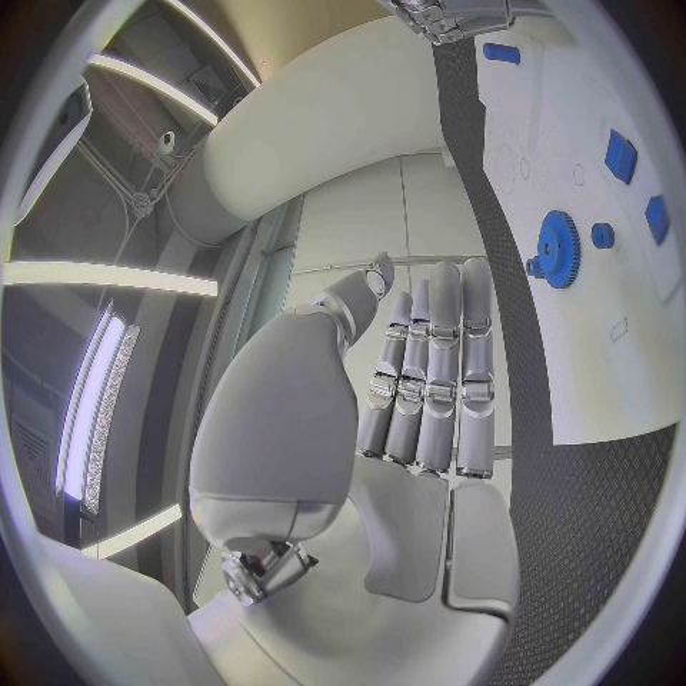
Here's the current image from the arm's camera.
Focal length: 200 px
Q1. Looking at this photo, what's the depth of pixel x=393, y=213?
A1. 1.24 meters.

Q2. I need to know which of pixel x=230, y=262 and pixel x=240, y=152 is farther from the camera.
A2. Pixel x=230, y=262.

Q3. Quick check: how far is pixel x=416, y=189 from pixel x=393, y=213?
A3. 0.26 meters.

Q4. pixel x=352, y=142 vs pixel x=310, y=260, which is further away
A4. Pixel x=310, y=260.

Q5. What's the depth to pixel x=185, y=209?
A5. 1.35 meters.

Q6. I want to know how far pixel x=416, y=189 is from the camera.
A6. 1.21 meters.

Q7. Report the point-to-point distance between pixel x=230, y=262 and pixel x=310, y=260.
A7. 0.98 meters.

